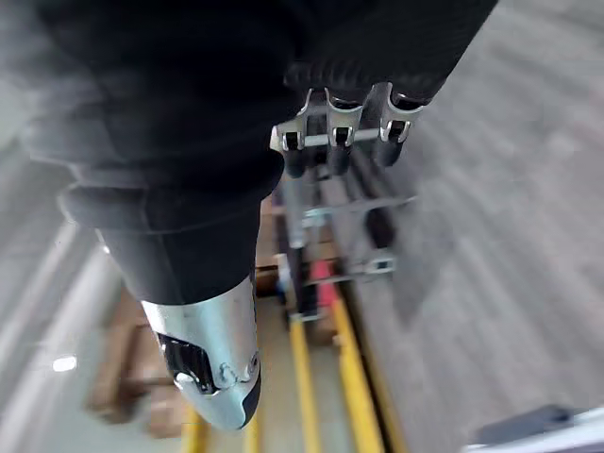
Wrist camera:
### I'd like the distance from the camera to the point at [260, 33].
43mm.

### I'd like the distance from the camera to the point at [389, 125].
142mm.

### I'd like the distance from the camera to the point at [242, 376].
168mm.

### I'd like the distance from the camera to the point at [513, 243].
962mm.

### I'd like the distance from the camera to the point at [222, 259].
86mm.

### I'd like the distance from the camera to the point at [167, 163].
60mm.

